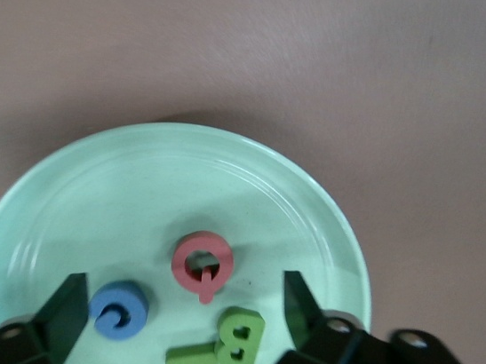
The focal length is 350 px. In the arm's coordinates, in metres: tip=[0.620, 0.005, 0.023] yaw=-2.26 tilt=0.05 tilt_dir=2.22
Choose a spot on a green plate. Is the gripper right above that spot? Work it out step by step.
Green plate: pixel (104, 209)
Going straight down, the gripper lands at: (187, 263)
Gap right in the image ~ -0.044 m
Gap up in the image ~ 0.028 m
Image right, in the arm's axes = (cos(yaw), sin(yaw)) = (cos(-2.26), sin(-2.26)) = (-0.636, -0.772)
Image up, in the arm's axes = (-sin(yaw), cos(yaw)) = (0.772, -0.636)
Move = gap right * image right + gap up * image up = -0.044 * (-0.636, -0.772) + 0.028 * (0.772, -0.636) = (0.050, 0.016) m
Goal = tip + move = (0.620, 0.005) + (0.050, 0.016) = (0.670, 0.021) m
Length of the move = sqrt(0.050**2 + 0.016**2) = 0.052 m
Lined up (within 0.02 m)? 0.052 >= 0.02, so no
